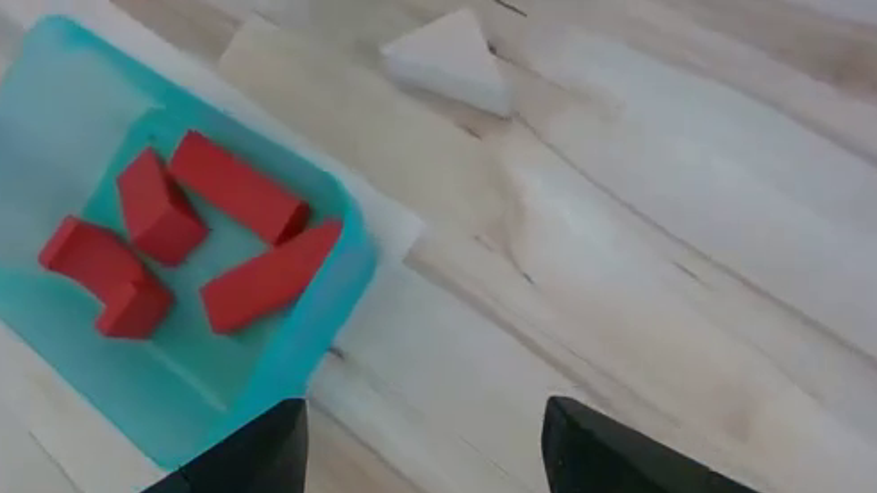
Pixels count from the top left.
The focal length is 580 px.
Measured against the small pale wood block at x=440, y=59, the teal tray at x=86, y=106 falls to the left in the image.
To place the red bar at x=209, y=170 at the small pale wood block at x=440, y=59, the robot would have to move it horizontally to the right in the image.
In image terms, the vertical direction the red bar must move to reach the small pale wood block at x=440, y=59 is up.
